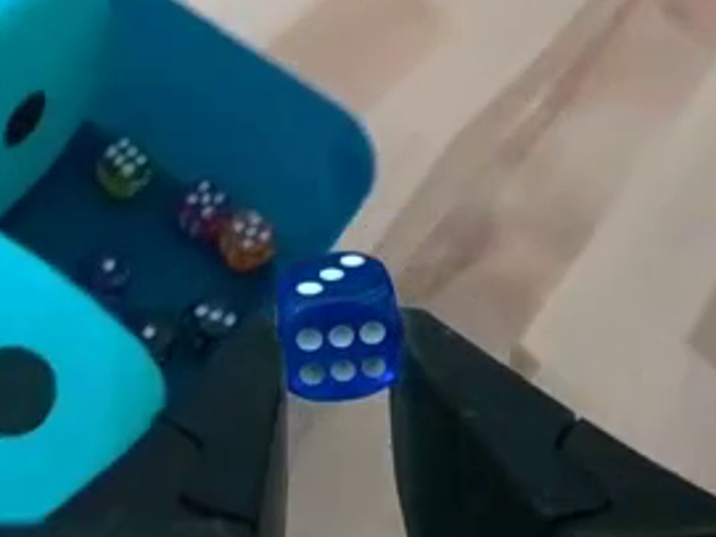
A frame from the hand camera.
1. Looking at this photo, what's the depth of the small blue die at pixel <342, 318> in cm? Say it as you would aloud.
ten centimetres
